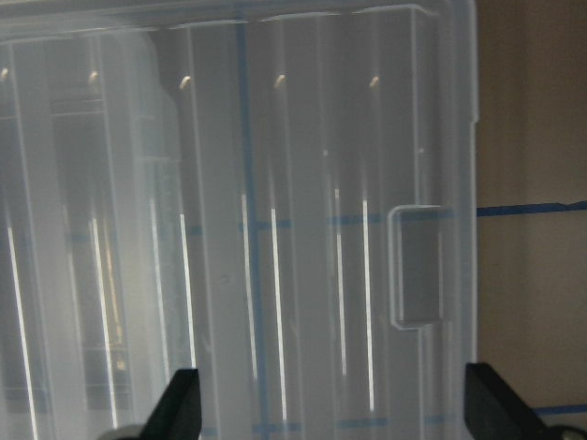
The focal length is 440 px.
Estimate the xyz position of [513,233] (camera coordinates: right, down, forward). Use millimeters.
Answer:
(240, 15, 472)

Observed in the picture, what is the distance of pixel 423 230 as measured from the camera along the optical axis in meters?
0.474

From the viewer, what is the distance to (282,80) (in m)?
0.459

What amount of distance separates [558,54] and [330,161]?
262mm

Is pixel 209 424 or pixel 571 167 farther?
pixel 209 424

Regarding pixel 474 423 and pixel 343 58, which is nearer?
pixel 474 423

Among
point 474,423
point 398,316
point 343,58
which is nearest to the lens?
point 474,423

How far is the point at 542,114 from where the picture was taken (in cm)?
45.7

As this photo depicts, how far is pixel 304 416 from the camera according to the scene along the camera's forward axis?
501 millimetres

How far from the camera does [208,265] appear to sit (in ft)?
1.581

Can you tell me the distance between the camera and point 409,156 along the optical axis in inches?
18.33

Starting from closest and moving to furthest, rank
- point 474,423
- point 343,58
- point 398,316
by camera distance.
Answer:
point 474,423 → point 343,58 → point 398,316

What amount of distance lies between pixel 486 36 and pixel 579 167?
0.172m

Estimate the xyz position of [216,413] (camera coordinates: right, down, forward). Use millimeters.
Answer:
(-88, 222, 500)

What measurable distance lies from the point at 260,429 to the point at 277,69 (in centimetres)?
40.2

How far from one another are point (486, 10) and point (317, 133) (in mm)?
214

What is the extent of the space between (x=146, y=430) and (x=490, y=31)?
484mm

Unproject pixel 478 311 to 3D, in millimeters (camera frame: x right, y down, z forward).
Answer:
(207, 102, 484)

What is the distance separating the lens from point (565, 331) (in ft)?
1.585

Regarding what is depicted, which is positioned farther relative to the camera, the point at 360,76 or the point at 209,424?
the point at 209,424

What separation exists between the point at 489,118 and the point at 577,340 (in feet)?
0.881

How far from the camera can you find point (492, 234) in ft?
1.552

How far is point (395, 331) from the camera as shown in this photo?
488 mm
